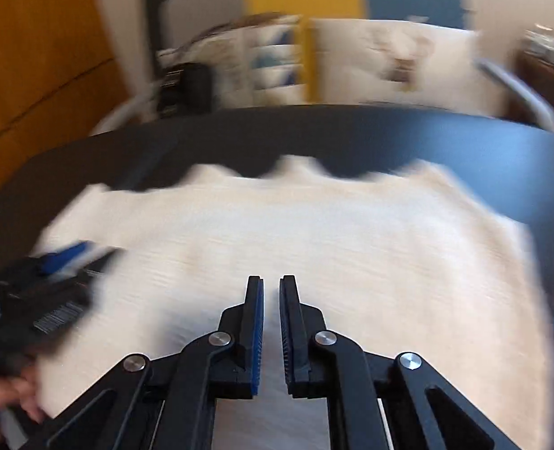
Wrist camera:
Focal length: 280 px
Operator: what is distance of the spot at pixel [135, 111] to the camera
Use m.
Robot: 0.782
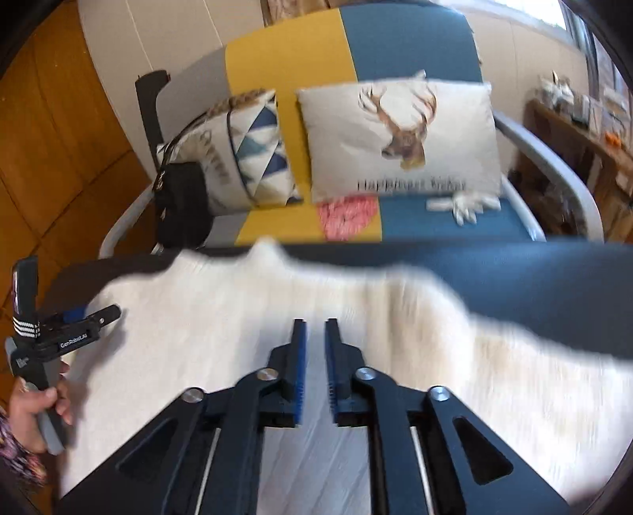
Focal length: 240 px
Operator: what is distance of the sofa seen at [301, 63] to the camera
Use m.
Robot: 0.498
